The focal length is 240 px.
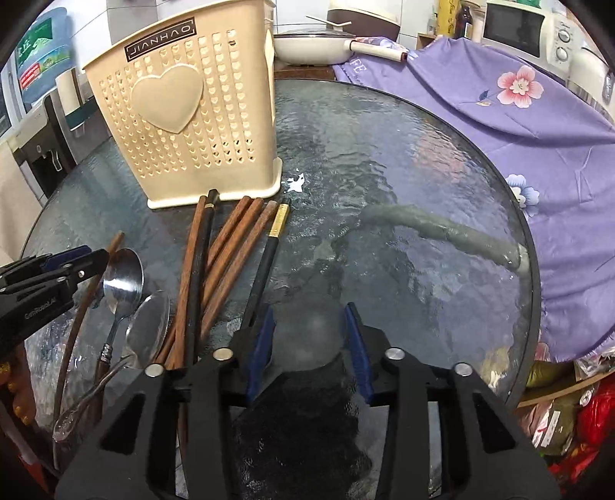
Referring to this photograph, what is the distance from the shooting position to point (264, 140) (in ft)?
0.51

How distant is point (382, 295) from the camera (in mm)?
140

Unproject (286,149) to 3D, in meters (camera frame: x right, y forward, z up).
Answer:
(-0.023, 0.246, 0.109)

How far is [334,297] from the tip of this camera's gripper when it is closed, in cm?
2.1

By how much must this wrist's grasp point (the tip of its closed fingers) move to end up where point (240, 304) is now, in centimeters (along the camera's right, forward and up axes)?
(-4.2, 1.0, 0.2)

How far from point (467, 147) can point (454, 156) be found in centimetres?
5.6

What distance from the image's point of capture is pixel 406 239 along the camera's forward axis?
0.548 ft

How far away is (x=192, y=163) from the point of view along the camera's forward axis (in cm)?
16.2

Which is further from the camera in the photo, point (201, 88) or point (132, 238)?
point (132, 238)

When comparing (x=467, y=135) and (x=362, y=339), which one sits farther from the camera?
(x=467, y=135)

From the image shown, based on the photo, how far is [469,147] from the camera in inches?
10.59

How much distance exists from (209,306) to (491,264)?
0.690 ft

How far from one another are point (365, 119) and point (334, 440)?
36.8 cm

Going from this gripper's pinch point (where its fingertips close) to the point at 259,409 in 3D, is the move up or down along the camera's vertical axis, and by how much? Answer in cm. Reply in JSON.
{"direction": "down", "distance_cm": 4.7}

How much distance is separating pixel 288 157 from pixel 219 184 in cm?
8.7

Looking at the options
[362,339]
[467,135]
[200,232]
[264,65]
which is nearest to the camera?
[362,339]

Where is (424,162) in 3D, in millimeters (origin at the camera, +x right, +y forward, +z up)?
(134, 235, 98)

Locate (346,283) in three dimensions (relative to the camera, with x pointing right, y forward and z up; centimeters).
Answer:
(2.4, 14.6, -2.2)

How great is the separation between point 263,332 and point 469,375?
82 mm

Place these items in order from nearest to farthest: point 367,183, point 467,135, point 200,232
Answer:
point 200,232
point 367,183
point 467,135

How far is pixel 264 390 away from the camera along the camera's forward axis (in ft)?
0.35

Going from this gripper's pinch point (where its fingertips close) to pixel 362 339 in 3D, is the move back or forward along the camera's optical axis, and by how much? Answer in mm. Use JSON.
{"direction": "back", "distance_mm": 43}

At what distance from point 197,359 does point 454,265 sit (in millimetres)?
180

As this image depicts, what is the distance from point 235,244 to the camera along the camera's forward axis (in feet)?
0.51

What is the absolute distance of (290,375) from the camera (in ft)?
0.37

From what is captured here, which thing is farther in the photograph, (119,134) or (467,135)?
(467,135)

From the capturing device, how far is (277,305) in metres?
0.14
